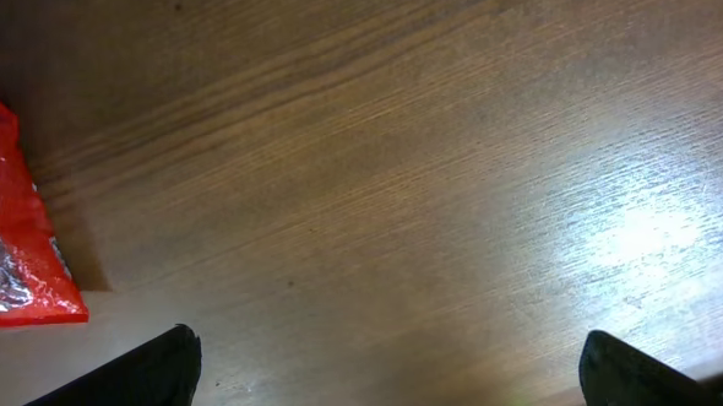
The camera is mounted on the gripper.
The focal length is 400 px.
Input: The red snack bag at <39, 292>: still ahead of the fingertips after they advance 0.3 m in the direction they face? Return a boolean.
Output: false
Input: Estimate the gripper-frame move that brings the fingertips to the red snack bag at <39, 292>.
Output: It's 23.5 cm left, 9.3 cm down and 14.2 cm forward in the gripper's frame.
